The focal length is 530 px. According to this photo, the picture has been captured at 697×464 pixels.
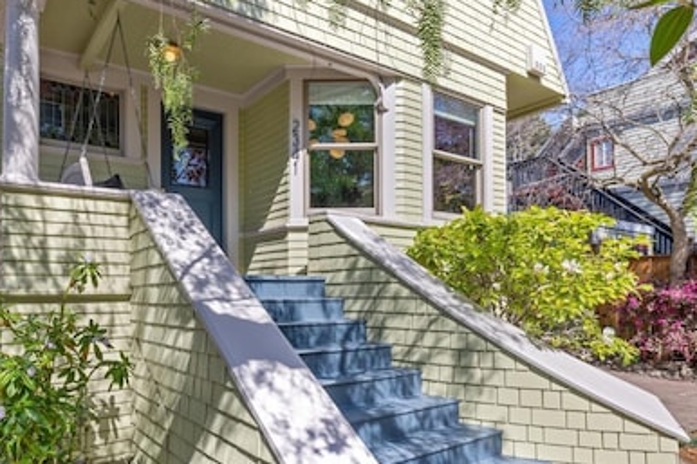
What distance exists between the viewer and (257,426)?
2.43m

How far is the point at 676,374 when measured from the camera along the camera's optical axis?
905 cm

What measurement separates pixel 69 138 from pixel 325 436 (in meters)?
5.15

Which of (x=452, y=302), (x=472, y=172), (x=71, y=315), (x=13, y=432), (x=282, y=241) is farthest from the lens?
(x=472, y=172)

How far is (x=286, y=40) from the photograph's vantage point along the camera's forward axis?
5957mm

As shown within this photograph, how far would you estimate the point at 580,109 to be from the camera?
1187 cm

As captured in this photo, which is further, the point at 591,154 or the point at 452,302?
the point at 591,154

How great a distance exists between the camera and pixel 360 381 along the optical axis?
399 centimetres

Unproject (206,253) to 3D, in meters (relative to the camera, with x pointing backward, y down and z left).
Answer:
(-3.62, 0.16, 1.00)

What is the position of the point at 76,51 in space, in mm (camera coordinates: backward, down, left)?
(-6014, -2035, 3107)

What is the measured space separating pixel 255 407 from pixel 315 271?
3.31m

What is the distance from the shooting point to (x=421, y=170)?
7085mm

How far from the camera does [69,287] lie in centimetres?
353

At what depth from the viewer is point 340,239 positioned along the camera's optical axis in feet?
17.9

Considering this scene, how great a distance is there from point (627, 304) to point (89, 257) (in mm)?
9107

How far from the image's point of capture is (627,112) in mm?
12291

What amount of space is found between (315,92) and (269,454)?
515 cm

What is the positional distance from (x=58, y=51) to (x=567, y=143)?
11.7 m

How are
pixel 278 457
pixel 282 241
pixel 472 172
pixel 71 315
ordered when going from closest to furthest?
pixel 278 457
pixel 71 315
pixel 282 241
pixel 472 172

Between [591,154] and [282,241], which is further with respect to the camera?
[591,154]

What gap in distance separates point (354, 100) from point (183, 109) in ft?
9.79

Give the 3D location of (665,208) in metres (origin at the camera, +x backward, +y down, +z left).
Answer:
(-9.97, -0.36, -5.60)
